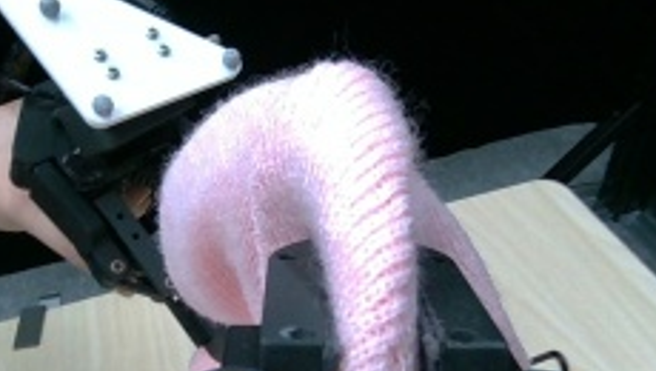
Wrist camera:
The ribbed knit located at x=360, y=275 and the spot at pixel x=497, y=166: how much farther off is the second one? I need it in m.

1.474 meters

please estimate depth for the spot at pixel x=463, y=144
I need it in m.

1.448 meters

What is the direct line distance between the ribbed knit located at x=360, y=275 and the spot at pixel x=300, y=366? I need it in m.

0.015 meters

If I drew a straight line from the spot at pixel x=463, y=144 to the spot at pixel x=497, y=166, how long would it be? I need it in m.

0.160 meters

Say the depth of the spot at pixel x=86, y=306. I need it in m.

0.523 meters

If you measured straight from the spot at pixel x=86, y=306 to the spot at pixel x=175, y=112 with a ruler, what would you get? I need it in m.

0.363 meters

Find the depth of the spot at pixel x=300, y=366. I need it in m.

0.075 meters

camera to the spot at pixel x=169, y=98 longer than camera to the spot at pixel x=457, y=169? Return a boolean.

False

